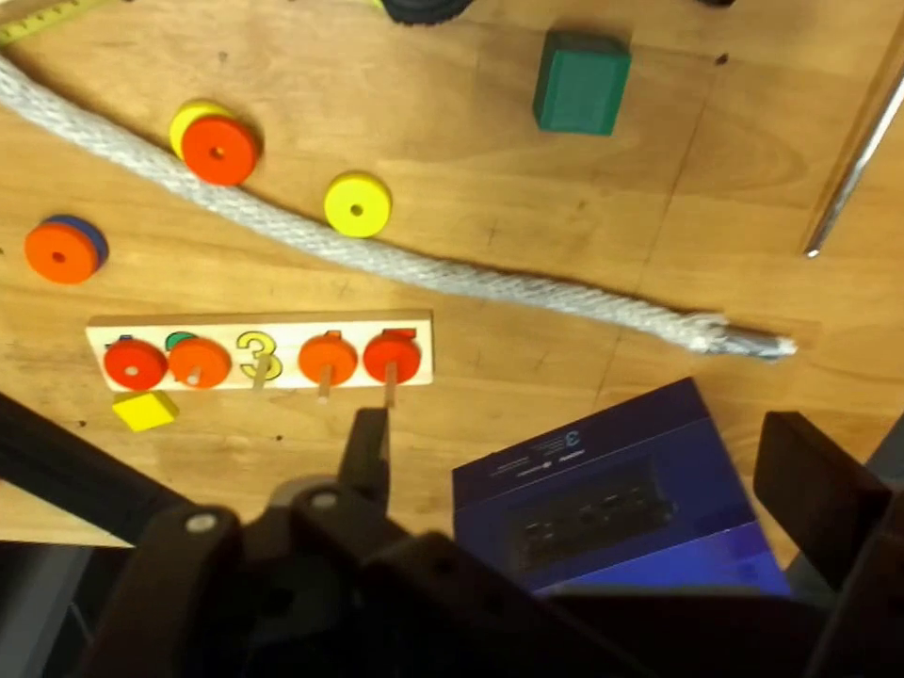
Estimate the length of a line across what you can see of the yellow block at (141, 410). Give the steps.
Real size ≈ 3.9 cm
Edges: (119, 416), (173, 403)
Size in pixels = √((173 − 119)² + (416 − 403)²) = 56 px
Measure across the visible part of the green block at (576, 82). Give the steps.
Real size ≈ 4.2 cm
Edges: (538, 76), (624, 91)
Size in pixels = √((624 − 538)² + (91 − 76)²) = 87 px
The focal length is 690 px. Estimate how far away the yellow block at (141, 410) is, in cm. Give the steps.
Distance = focal length × real size / size in pixels = 690 × 3.9 / 56 = 48.1 cm
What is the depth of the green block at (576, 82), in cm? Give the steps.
Distance = focal length × real size / size in pixels = 690 × 4.2 / 87 = 33.3 cm
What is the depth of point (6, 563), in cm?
92.6
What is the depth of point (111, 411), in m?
0.49
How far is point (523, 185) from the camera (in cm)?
38.9
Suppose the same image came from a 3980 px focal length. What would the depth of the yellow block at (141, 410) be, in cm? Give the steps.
Distance = focal length × real size / size in pixels = 3980 × 3.9 / 56 = 277.2 cm
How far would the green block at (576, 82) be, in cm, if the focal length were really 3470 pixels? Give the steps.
Distance = focal length × real size / size in pixels = 3470 × 4.2 / 87 = 167.5 cm
